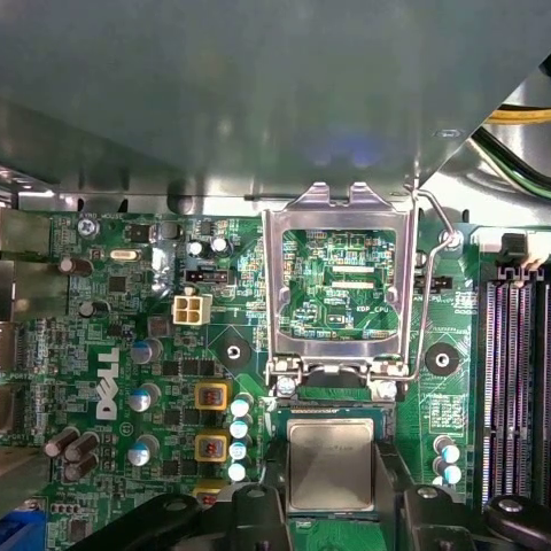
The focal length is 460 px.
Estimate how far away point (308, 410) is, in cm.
15.9
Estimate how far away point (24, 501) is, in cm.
15.2
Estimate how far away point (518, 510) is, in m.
0.10
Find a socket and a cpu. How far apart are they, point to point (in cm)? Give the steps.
Socket: pixel (319, 403), depth: about 16.0 cm
Cpu: pixel (331, 462), depth: about 15.6 cm
Offset across the image: about 2.0 cm
Depth offset = 16.0 - 15.6 = 0.4 cm
Distance = sqrt(offset across the image^2 + depth offset^2) = sqrt(2.0^2 + 0.4^2) = 2.0 cm
